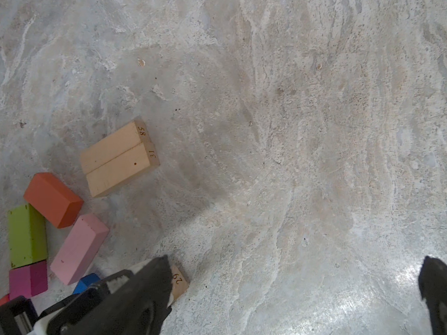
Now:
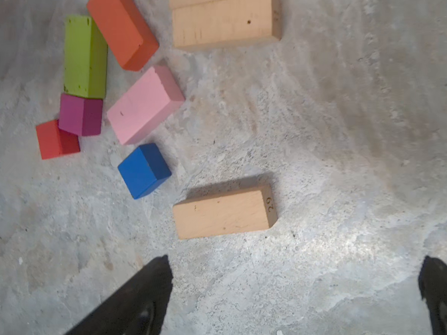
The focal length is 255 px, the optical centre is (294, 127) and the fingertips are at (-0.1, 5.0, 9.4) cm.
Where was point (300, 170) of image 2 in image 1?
[196, 238]
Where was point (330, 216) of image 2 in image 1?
[222, 259]
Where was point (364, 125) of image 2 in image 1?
[221, 192]
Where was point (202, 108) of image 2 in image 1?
[123, 229]
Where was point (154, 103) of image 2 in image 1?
[85, 242]
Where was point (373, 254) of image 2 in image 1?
[255, 270]
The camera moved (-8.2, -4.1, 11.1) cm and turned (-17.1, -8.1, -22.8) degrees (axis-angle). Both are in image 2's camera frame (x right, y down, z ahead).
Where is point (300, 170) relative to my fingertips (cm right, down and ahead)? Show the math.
Same point in image 1: (196, 238)
Lens distortion: small
With the camera's turn undone = (196, 238) rotated by (17.1, 8.1, 22.8) degrees = (222, 120)
Disparity in x = 222 - 300 = -78 px
Pixels from centre = 222 - 294 = -72 px
Depth = (focal length * move right - pixels from centre * move ahead) / disparity = (255 * (-8.2) - (-72) * 11.1) / (-78) = (-2091 - (-799.2)) / (-78) = -1291.8 / (-78) = 16.6 cm
Right of the camera ~ 0.4 cm
Down from the camera ~ 2.6 cm
Offset = (right, down, depth) - fingertips = (0.4, 2.6, 16.6) - (-0.1, 5.0, 9.4) = (0.5, -2.4, 7.2) cm
Between the fingers? no
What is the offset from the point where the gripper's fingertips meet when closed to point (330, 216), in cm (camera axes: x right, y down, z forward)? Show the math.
Same point in image 1: (222, 259)
Lens distortion: small
With the camera's turn undone = (222, 259) rotated by (17.1, 8.1, 22.8) degrees = (237, 146)
Disparity in x = 237 - 330 = -93 px
Pixels from centre = 237 - 294 = -57 px
Depth = (focal length * move right - pixels from centre * move ahead) / disparity = (255 * (-8.2) - (-57) * 11.1) / (-93) = (-2091 - (-632.7)) / (-93) = -1458.3 / (-93) = 15.7 cm
Right of the camera ~ 2.2 cm
Down from the camera ~ 5.1 cm
Offset = (right, down, depth) - fingertips = (2.2, 5.1, 15.7) - (-0.1, 5.0, 9.4) = (2.3, 0.1, 6.3) cm
Between the fingers? no
